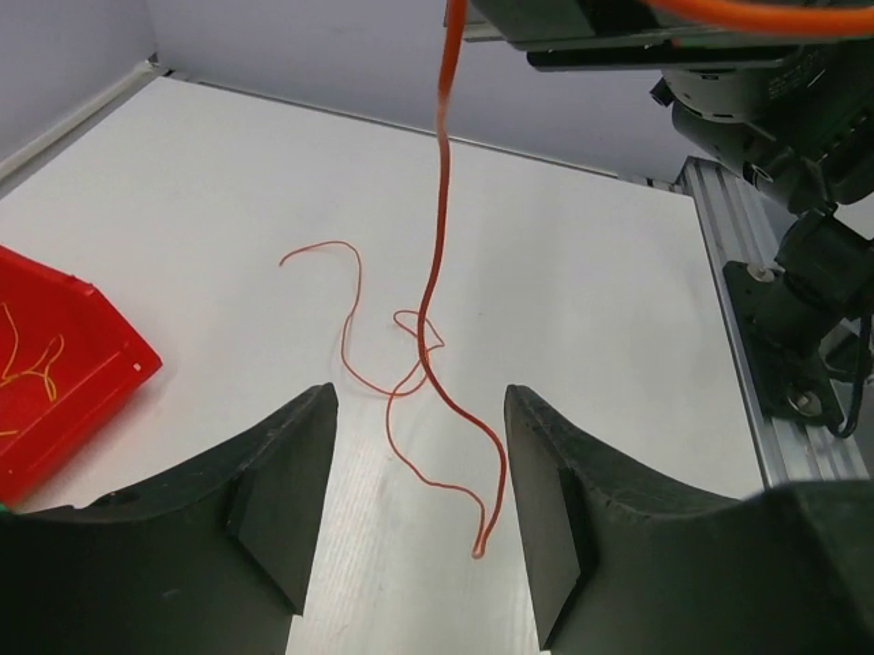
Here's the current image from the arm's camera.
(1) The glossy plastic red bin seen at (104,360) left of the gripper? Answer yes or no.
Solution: Yes.
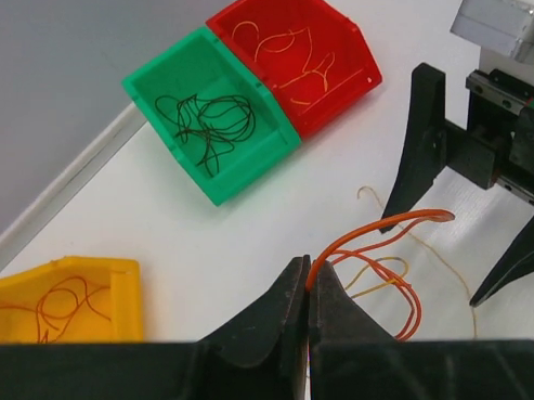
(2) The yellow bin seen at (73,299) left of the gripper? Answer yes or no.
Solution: Yes.
